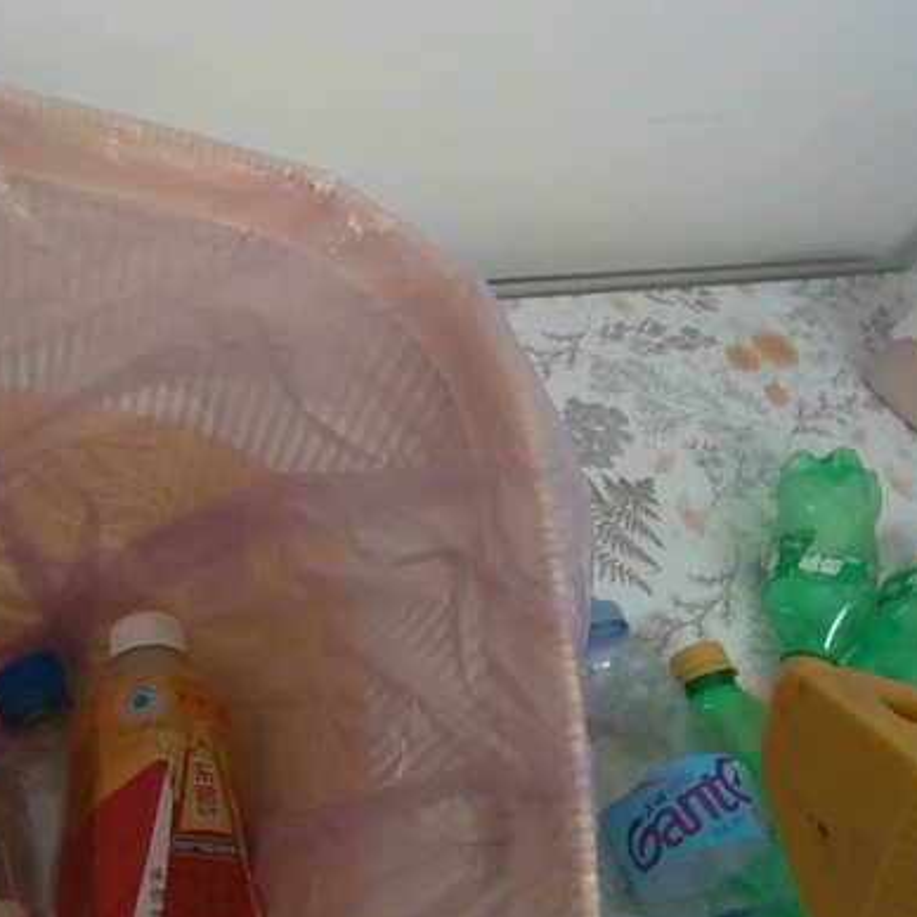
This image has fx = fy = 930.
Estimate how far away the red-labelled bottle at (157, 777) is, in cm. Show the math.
True size: about 5.6 cm
Edge pixels: (72, 777), (235, 777)
Size in the image = 235 - 72 = 163 px
Depth = focal length * true size / size in the image = 930 * 5.6 / 163 = 32.0 cm
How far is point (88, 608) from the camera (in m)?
0.377
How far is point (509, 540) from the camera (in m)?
0.192
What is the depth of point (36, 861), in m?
0.353
